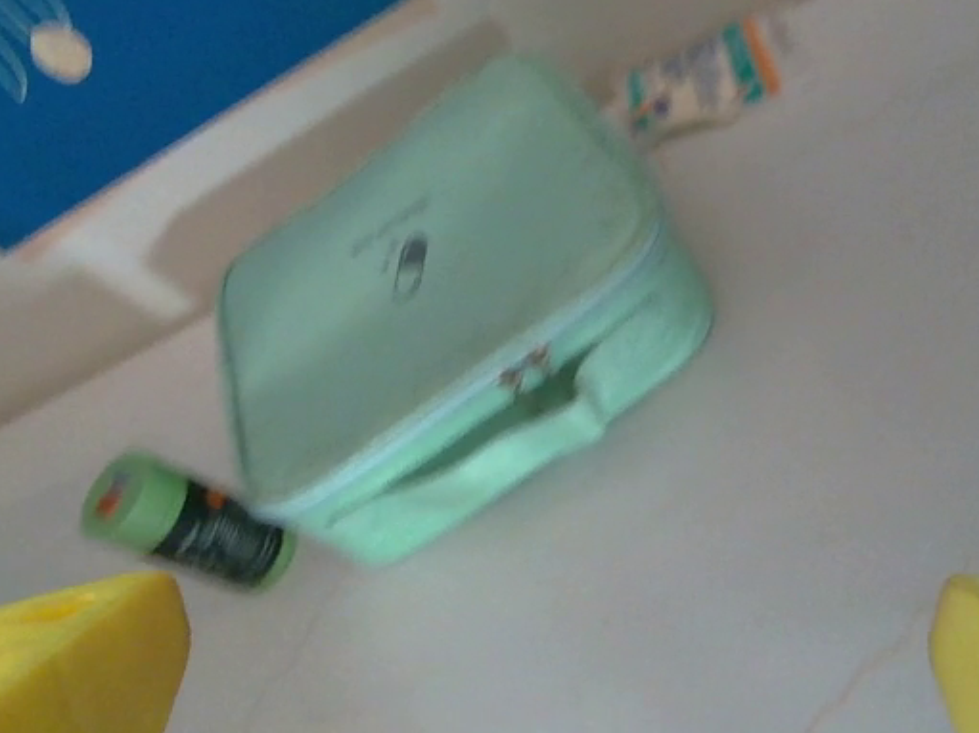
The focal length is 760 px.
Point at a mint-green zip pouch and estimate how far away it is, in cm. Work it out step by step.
Location: (447, 303)
Opposite edges: (244, 482), (646, 169)
Span in pixels = √((646 − 244)² + (482 − 169)²) = 509 px
Actual span ≈ 24.7 cm
Distance from the camera = focal length × actual span / span in pixels = 760 × 24.7 / 509 = 36.9 cm
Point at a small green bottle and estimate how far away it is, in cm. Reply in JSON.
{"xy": [188, 527], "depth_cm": 39.6}
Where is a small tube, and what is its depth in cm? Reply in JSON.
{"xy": [705, 73], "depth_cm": 48.9}
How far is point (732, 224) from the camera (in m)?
0.422
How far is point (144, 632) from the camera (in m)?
0.086
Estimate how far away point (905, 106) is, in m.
0.408
